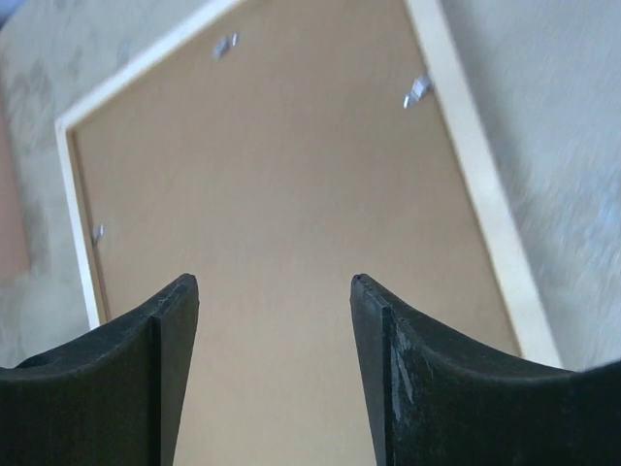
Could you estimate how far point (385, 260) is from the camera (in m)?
0.254

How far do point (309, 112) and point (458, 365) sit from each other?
0.233 metres

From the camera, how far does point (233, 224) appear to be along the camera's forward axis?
1.001 feet

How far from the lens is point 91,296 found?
0.364m

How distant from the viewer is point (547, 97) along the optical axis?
0.719ft

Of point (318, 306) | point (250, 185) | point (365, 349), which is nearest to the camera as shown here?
point (365, 349)

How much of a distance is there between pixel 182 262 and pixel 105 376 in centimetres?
26.9

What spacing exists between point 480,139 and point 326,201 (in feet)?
0.311

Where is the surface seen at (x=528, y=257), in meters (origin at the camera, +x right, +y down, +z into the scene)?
(0.110, 0.013, 0.222)

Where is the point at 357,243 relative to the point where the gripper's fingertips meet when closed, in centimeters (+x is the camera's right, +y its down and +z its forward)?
(4.1, -1.1, 11.4)

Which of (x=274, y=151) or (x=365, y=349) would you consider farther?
(x=274, y=151)

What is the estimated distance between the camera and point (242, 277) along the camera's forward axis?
0.986 feet

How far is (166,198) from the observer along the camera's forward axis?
33.7 centimetres

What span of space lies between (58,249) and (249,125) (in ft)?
0.827

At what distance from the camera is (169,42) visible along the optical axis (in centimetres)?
33.6

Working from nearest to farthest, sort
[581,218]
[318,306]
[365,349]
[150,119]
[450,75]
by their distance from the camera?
[365,349] → [581,218] → [450,75] → [318,306] → [150,119]

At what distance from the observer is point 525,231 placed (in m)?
0.222

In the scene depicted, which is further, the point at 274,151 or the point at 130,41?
the point at 130,41

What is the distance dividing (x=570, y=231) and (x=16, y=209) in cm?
49.8

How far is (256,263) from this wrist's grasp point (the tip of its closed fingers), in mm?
148

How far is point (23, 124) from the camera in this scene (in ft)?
1.436

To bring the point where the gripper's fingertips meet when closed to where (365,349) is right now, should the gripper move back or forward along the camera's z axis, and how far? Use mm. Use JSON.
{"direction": "back", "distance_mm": 24}

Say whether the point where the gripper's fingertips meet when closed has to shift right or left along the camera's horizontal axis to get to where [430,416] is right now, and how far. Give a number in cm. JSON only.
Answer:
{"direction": "right", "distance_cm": 3.4}

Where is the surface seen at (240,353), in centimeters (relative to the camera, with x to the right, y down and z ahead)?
(-5.1, 8.7, 29.8)

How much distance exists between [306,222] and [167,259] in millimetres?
129

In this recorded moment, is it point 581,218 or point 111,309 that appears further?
point 111,309

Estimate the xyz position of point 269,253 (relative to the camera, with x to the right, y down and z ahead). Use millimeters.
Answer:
(-29, 15, 291)
